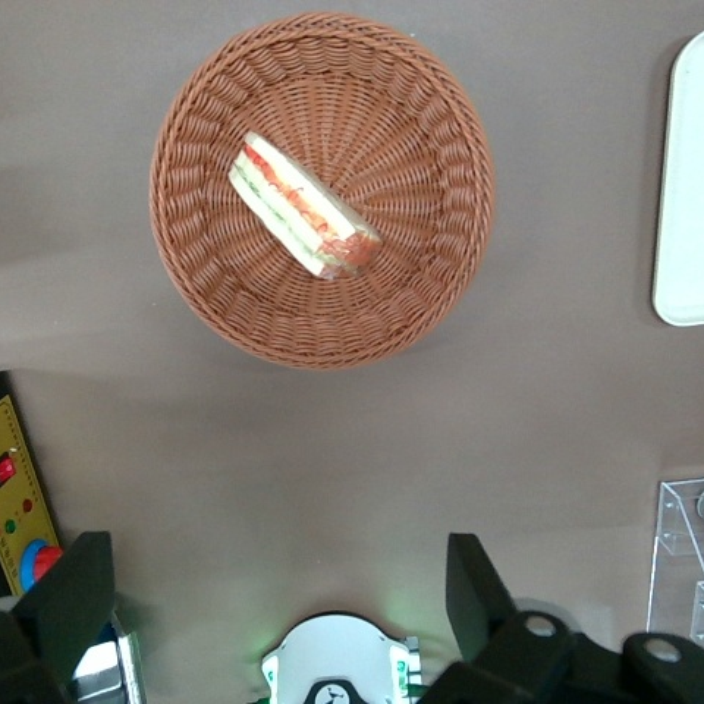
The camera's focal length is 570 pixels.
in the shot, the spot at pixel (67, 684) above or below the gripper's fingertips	below
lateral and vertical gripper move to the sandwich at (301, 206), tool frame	1 centimetre left / 12 centimetres up
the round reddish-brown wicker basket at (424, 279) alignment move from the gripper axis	11 centimetres right / 6 centimetres up
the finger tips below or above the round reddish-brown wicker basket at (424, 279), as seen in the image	below
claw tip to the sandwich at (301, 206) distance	33 centimetres
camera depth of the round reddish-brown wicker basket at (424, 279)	54 centimetres
